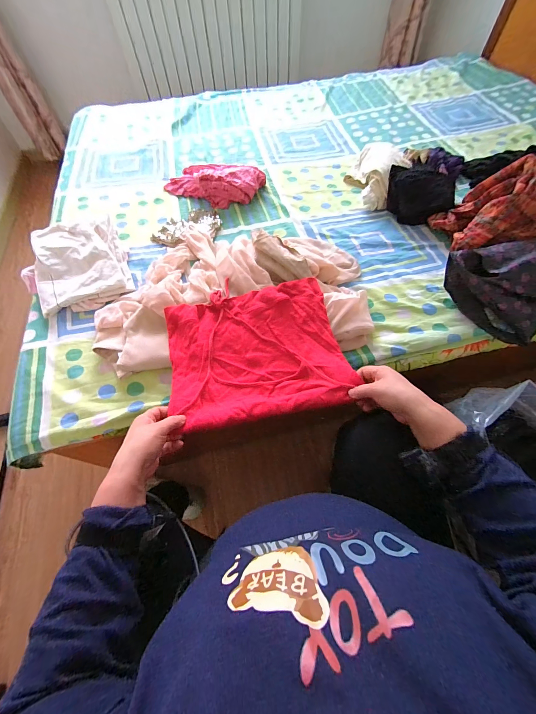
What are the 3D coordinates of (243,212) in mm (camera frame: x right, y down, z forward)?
(-74, -439, 846)

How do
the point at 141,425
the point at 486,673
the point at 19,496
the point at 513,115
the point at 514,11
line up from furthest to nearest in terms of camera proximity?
the point at 514,11 → the point at 513,115 → the point at 19,496 → the point at 141,425 → the point at 486,673

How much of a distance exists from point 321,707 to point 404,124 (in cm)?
155.5

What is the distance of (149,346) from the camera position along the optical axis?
581 millimetres

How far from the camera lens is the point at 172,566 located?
37.6 cm

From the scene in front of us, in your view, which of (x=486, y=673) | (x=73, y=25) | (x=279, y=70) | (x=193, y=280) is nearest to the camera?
(x=486, y=673)

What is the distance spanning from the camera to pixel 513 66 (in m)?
1.367

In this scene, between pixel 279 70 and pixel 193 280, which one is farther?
pixel 279 70

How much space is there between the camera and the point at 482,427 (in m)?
0.475

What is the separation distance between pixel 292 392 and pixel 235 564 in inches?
11.77

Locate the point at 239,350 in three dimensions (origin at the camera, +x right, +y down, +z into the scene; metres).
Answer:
(-0.059, -0.014, 0.582)

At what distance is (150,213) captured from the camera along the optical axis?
858 mm

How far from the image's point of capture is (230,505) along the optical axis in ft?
2.821

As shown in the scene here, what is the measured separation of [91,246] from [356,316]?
657mm

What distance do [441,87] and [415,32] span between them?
0.724 m

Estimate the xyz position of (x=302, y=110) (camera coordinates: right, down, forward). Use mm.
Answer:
(147, -1046, 1183)

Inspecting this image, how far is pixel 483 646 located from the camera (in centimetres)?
19.1

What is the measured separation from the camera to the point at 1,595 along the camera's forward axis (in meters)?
0.759

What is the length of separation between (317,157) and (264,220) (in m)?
0.398

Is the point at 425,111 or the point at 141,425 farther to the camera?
the point at 425,111

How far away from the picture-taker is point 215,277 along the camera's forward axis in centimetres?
66.8

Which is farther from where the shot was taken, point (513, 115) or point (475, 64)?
point (475, 64)

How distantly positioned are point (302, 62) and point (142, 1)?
0.864 metres
